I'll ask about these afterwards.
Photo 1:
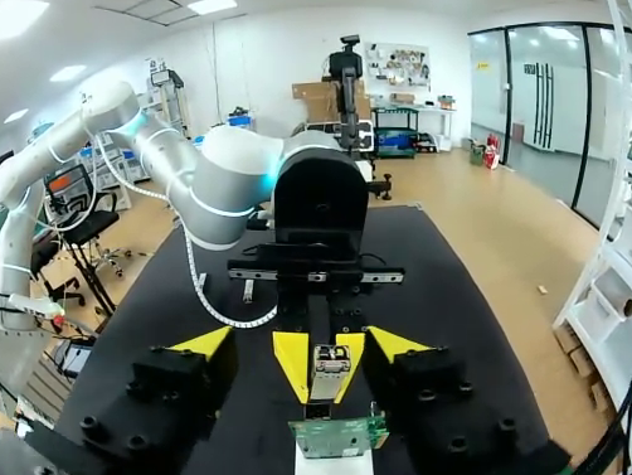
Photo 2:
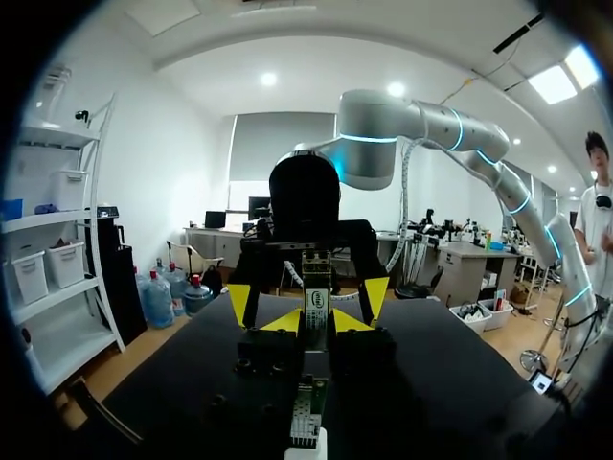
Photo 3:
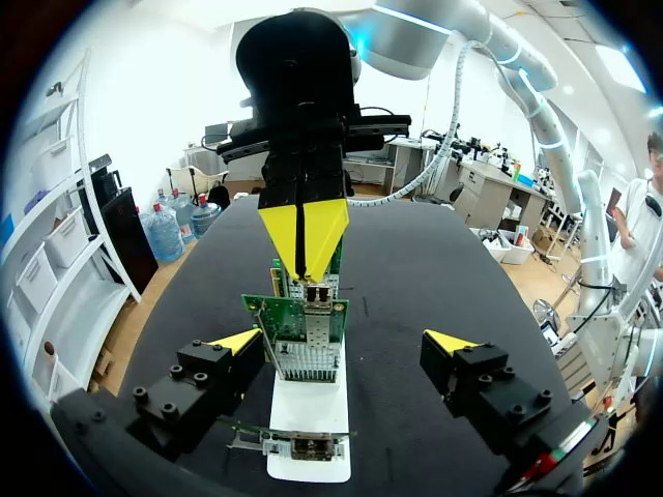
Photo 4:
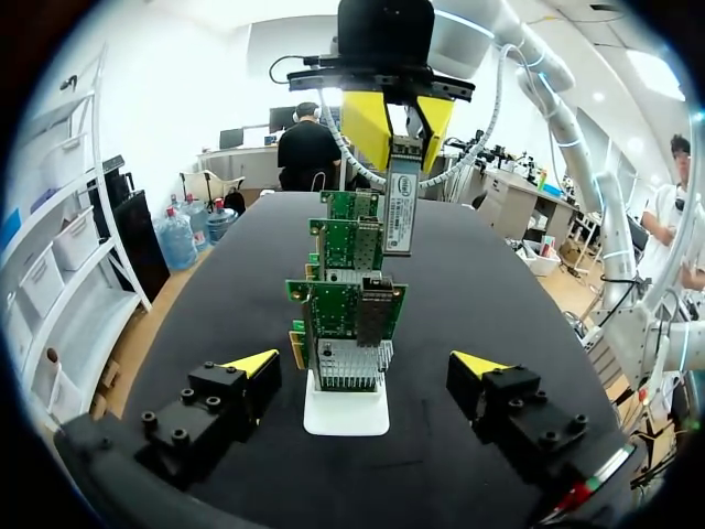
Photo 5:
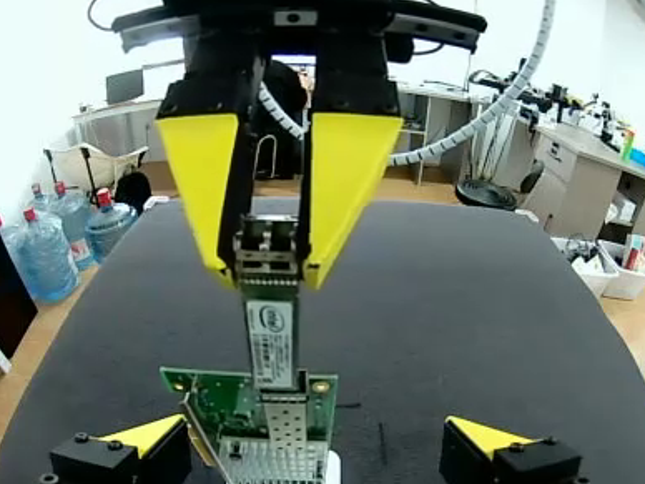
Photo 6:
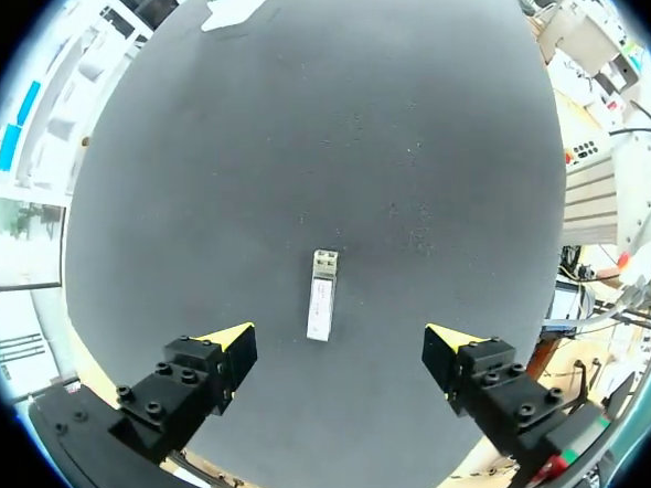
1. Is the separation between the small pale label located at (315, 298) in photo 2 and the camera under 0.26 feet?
No
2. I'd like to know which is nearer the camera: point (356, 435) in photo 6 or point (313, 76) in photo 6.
Point (356, 435) in photo 6
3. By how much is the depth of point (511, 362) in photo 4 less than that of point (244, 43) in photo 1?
9.3 feet
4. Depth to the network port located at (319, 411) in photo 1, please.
~0.4 feet
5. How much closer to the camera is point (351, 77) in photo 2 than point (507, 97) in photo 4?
1.0 feet
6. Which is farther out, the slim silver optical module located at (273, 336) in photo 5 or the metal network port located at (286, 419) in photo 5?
The metal network port
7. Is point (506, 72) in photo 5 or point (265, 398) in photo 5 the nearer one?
Point (265, 398) in photo 5
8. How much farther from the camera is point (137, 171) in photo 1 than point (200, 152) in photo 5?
12.6 feet
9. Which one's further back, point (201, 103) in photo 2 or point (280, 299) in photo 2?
Point (201, 103) in photo 2
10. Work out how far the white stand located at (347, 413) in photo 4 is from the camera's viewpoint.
~0.6 feet
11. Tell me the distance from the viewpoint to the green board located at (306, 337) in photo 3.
~0.5 feet
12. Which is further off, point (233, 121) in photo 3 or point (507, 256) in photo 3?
Point (233, 121) in photo 3
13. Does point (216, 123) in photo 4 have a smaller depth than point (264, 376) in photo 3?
No
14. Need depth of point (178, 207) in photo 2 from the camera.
~7.2 feet
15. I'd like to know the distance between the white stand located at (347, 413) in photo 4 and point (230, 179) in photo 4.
~11.6 feet
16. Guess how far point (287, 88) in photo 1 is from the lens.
~11.4 feet
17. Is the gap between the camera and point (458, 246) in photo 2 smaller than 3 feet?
No
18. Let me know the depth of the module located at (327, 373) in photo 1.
~0.3 feet
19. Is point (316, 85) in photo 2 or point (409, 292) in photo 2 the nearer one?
Point (409, 292) in photo 2
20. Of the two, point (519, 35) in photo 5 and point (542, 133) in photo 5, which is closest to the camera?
Point (542, 133) in photo 5
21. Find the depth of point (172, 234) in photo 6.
~0.5 feet
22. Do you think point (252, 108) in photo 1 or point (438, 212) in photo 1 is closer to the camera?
Point (438, 212) in photo 1
